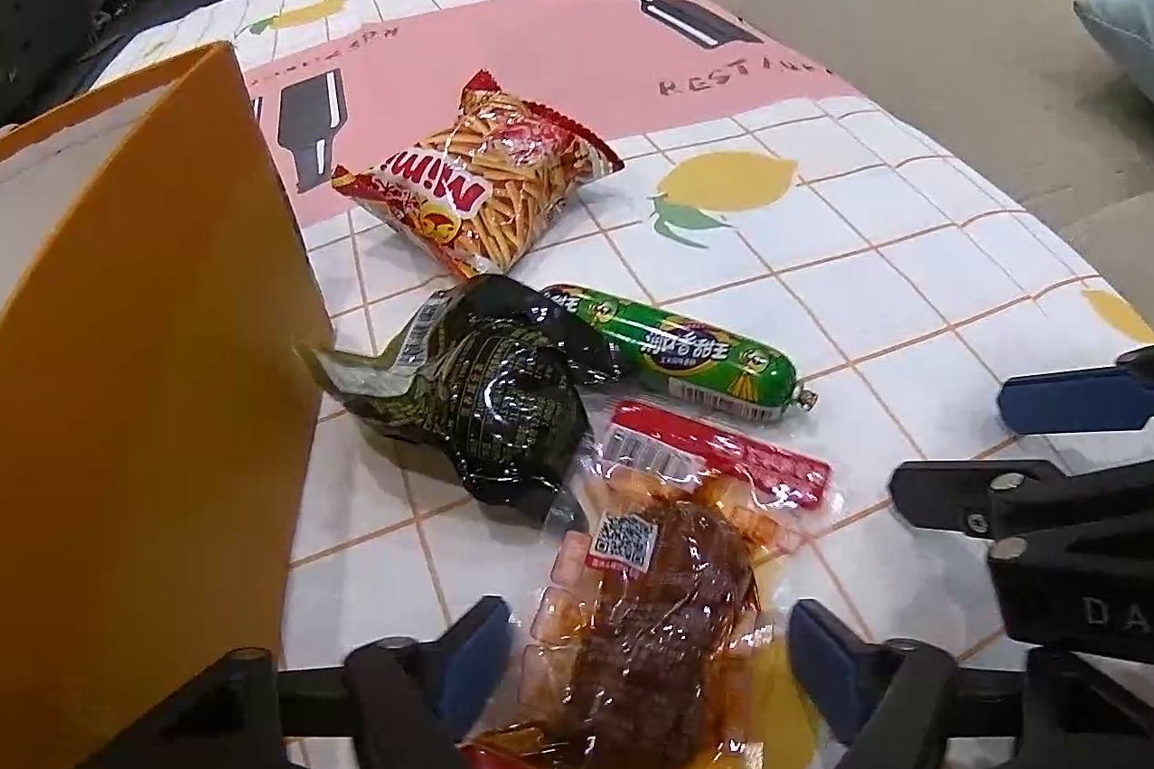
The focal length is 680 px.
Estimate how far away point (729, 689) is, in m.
0.130
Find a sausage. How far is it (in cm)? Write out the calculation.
Pixel: (690, 359)
Edge pixels: (661, 393), (687, 317)
Span in pixels = sqrt((687 - 661)**2 + (393 - 317)**2) = 80 px
Physical span ~ 2.1 cm
Depth = focal length * physical span / span in pixels = 680 * 2.1 / 80 = 17.9 cm
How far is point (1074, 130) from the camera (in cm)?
31.2
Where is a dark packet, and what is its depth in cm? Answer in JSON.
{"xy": [483, 395], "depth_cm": 15.1}
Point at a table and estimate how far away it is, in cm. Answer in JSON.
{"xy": [880, 214], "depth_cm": 23.5}
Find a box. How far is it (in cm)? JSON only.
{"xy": [112, 395], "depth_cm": 8.5}
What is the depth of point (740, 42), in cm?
32.7
